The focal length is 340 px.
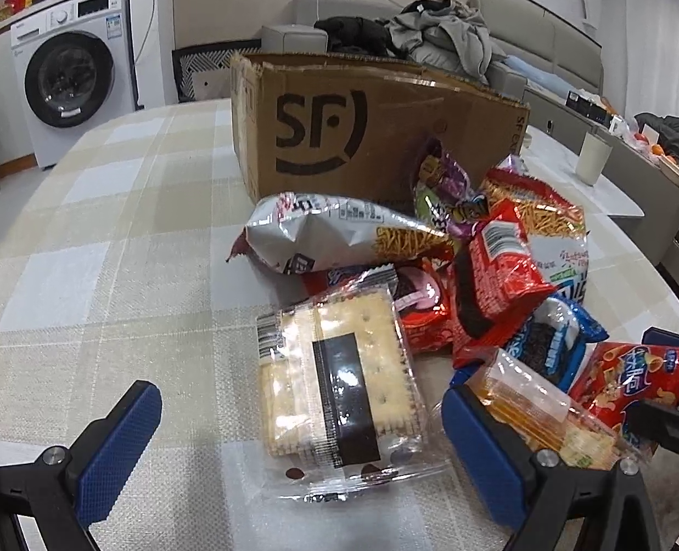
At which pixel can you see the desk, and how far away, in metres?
(92, 251), 0.275 metres

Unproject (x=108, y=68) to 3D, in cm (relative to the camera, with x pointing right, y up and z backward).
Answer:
(-111.4, 108.6, -119.3)

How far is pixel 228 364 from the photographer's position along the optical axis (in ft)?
0.708

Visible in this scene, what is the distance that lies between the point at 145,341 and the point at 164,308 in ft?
0.110

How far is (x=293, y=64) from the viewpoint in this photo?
13.39 inches

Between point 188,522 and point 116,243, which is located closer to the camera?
point 188,522

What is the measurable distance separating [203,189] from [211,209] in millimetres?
47

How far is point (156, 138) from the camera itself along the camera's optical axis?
0.474m

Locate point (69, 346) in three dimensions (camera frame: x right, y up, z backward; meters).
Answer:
(-0.204, -0.052, -0.196)

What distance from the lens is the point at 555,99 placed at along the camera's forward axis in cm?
146.6

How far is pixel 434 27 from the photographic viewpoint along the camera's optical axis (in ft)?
5.908

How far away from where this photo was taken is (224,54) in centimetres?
176.4

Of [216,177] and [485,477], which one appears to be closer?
[485,477]

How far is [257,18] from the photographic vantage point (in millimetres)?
1650

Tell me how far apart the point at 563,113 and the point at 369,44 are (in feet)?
3.757

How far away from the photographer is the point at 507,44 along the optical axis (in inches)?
88.07

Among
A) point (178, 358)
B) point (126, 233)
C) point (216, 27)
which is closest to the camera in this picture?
point (178, 358)

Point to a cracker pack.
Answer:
(339, 382)

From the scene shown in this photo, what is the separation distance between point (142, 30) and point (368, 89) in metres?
1.710
